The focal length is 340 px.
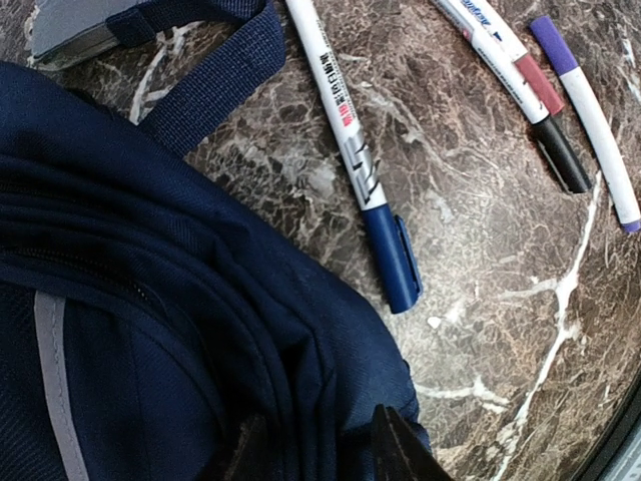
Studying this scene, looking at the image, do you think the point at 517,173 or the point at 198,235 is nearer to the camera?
the point at 198,235

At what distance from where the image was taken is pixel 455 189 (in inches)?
5.23

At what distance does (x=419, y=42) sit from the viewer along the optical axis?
0.126m

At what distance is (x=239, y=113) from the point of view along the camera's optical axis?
5.03 inches

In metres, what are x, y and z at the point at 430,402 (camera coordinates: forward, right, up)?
(0.142, 0.055, -0.075)

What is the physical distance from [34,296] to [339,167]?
0.116 meters

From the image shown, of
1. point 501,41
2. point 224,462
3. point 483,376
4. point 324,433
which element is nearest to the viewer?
point 224,462

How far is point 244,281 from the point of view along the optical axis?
0.338ft

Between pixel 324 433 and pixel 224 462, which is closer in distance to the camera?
pixel 224 462

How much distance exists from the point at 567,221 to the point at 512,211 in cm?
3.6

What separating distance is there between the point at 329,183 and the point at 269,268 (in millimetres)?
45

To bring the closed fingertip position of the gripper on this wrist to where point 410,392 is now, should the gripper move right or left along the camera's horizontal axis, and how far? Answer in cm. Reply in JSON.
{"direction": "right", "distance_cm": 3.3}

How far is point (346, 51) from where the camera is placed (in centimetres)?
12.6

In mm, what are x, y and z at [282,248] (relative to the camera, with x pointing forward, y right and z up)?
(110, -9, -2)

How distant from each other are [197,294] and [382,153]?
86mm

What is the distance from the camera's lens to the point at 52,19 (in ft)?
0.328

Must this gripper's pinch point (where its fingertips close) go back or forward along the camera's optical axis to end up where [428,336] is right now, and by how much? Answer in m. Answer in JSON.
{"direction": "forward", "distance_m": 0.046}

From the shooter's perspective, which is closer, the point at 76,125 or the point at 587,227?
the point at 76,125

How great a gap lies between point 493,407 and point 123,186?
18.6 centimetres

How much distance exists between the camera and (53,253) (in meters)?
0.082

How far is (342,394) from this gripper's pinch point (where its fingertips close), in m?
0.012

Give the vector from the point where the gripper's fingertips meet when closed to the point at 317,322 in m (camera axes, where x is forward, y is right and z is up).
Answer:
(0.010, -0.001, 0.030)

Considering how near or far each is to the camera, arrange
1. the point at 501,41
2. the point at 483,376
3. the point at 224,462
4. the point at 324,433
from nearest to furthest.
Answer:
the point at 224,462, the point at 324,433, the point at 501,41, the point at 483,376

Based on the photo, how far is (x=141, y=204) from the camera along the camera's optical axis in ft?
0.305

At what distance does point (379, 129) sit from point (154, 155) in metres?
0.084

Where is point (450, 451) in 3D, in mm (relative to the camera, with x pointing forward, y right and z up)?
(146, 72, -109)

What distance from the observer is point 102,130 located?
0.084 m
